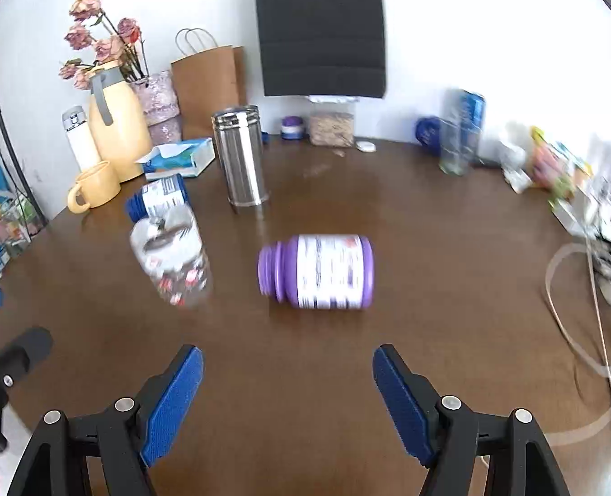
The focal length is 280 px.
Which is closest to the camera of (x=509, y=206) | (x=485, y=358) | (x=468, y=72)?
(x=485, y=358)

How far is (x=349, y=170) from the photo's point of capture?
49.7cm

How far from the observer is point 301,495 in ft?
0.440

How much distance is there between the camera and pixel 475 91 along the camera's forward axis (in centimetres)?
48.7

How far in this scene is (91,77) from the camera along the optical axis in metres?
0.384

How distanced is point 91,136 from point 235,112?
449 mm

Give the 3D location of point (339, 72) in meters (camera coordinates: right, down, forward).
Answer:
(0.070, -0.340, 0.459)

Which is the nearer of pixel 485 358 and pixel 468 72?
pixel 485 358

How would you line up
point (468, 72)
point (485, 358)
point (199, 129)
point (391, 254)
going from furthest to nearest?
1. point (199, 129)
2. point (468, 72)
3. point (391, 254)
4. point (485, 358)

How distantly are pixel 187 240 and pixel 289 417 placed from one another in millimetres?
169

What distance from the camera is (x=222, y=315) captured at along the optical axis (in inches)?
10.27

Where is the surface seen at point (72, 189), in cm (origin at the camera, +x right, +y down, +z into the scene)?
(-48.0, -13.6, 42.0)

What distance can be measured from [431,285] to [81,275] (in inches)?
18.60

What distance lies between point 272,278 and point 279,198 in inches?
8.28

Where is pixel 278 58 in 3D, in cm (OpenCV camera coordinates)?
(-4.8, -38.6, 46.6)

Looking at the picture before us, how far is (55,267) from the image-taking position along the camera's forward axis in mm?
335

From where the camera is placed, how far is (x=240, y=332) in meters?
0.244

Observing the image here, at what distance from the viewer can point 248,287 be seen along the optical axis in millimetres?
287

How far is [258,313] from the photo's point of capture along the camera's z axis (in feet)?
0.858

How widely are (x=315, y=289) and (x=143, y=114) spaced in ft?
2.049

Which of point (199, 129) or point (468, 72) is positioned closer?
point (468, 72)

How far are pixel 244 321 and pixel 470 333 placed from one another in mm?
222

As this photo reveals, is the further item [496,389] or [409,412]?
[496,389]
